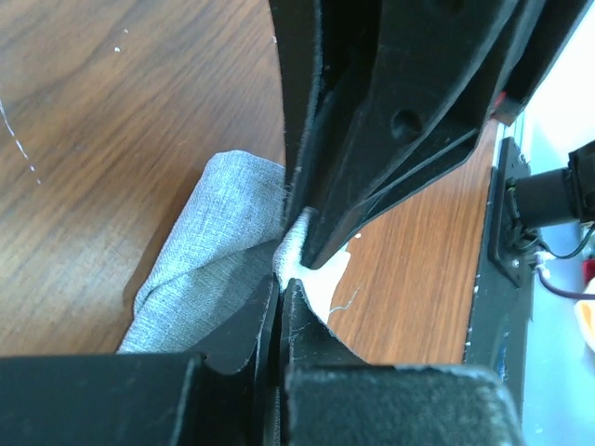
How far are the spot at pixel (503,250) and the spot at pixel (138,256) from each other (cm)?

About 37.5 centimetres, straight-line.

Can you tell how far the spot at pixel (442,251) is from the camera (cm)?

32.9 centimetres from the camera.

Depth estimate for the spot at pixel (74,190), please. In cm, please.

It's roughly 14.3 centimetres from the lens.

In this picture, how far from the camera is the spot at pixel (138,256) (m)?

About 0.155 metres.

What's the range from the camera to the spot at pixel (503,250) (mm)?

Its depth is about 393 millimetres.

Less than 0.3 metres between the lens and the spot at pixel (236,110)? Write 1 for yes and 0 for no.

1

